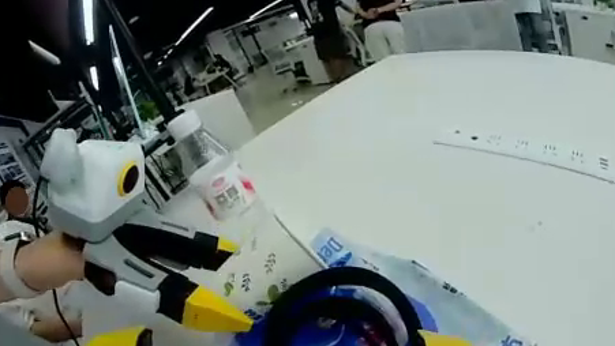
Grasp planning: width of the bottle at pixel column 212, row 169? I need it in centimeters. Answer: I'd estimate 5.0 cm.
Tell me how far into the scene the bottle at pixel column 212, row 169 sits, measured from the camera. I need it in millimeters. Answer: Somewhere near 274 mm.
